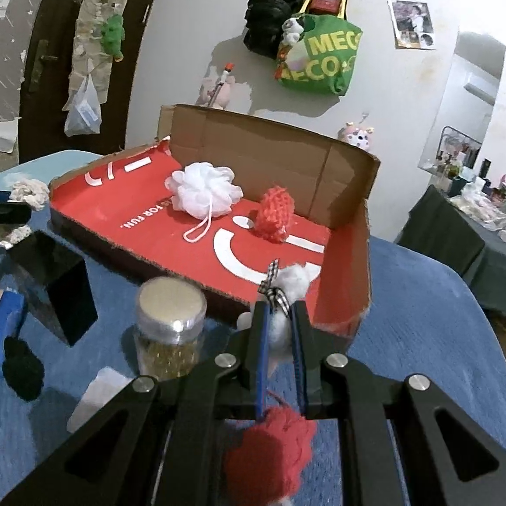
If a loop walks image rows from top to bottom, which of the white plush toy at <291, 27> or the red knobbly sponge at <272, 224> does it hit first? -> the white plush toy
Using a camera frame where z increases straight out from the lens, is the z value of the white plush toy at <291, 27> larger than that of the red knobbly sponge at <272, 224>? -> yes
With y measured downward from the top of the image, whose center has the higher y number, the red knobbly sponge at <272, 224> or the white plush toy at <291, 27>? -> the red knobbly sponge
